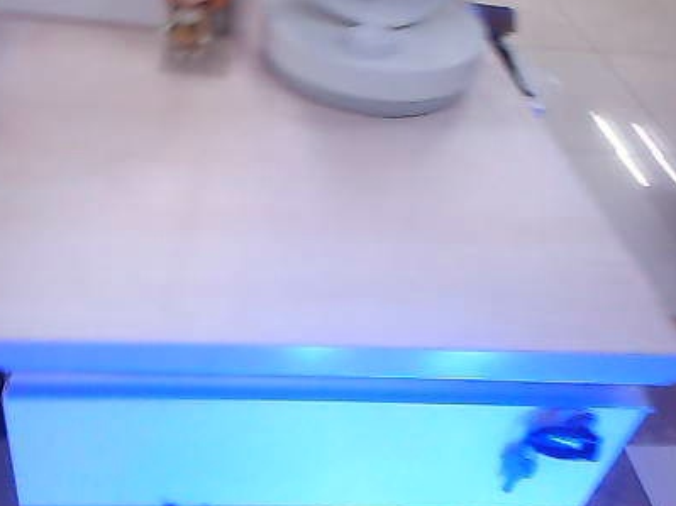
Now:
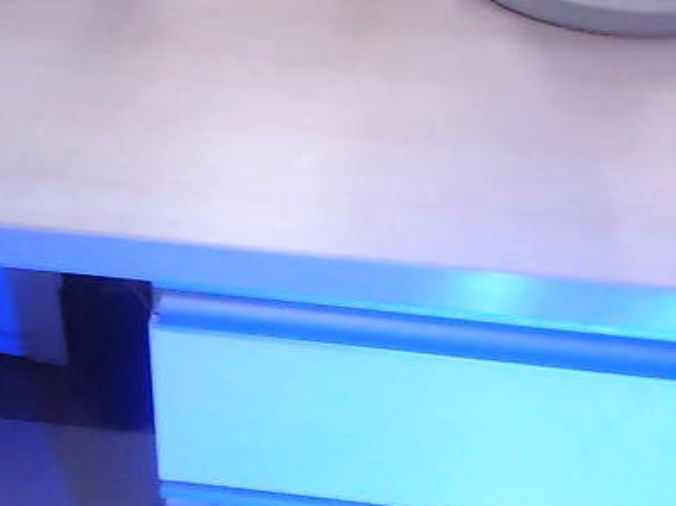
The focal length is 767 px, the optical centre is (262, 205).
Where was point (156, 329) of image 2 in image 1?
[9, 399]
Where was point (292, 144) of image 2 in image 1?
[114, 240]
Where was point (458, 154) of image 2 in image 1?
[245, 240]
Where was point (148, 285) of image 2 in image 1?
[1, 368]
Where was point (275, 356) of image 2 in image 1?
[108, 412]
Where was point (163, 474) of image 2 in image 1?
[23, 504]
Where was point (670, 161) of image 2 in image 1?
[399, 236]
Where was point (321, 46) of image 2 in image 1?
[140, 138]
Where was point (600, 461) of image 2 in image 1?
[358, 461]
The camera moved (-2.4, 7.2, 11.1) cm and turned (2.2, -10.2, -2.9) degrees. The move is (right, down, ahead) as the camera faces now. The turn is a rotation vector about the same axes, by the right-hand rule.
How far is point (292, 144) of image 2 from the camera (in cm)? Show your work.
In image 1: (114, 240)
Lens distortion: small
With the camera's turn undone = (114, 240) rotated by (-2.2, 10.2, 2.9) degrees = (250, 265)
Shift in y = 265 − 144 = 121 px
Pixels from centre = 265 − 205 = 60 px
Depth = (focal length × move down − pixels from centre × move ahead) ÷ shift = (767 × 7.2 − 60 × 11.1) ÷ 121 = (5522.4 − 666) ÷ 121 = 4856.4 ÷ 121 = 40.1 cm
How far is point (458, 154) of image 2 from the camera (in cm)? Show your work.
In image 1: (245, 240)
Lens distortion: small
With the camera's turn undone = (245, 240) rotated by (-2.2, 10.2, 2.9) degrees = (380, 273)
Shift in y = 273 − 154 = 119 px
Pixels from centre = 273 − 205 = 68 px
Depth = (focal length × move down − pixels from centre × move ahead) ÷ shift = (767 × 7.2 − 68 × 11.1) ÷ 119 = (5522.4 − 754.8) ÷ 119 = 4767.6 ÷ 119 = 40.1 cm
